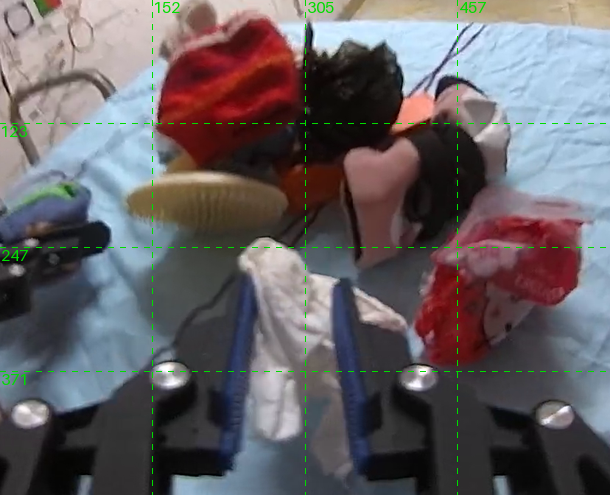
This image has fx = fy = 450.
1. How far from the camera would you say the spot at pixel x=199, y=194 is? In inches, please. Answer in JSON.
{"value_in": 7.2}
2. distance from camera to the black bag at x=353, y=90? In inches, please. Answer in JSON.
{"value_in": 7.0}
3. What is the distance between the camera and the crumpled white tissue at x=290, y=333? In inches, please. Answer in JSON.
{"value_in": 4.7}
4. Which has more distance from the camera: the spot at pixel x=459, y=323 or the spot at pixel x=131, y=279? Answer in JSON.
{"value": "spot at pixel x=131, y=279"}
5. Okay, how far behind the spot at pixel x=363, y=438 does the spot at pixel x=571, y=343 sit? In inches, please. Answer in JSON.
{"value_in": 2.5}
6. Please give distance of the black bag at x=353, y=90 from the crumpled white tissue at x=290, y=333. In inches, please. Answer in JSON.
{"value_in": 4.2}
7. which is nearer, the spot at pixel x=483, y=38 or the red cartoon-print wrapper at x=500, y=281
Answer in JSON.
{"value": "red cartoon-print wrapper at x=500, y=281"}
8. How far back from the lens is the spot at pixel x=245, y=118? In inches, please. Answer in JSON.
{"value_in": 6.9}
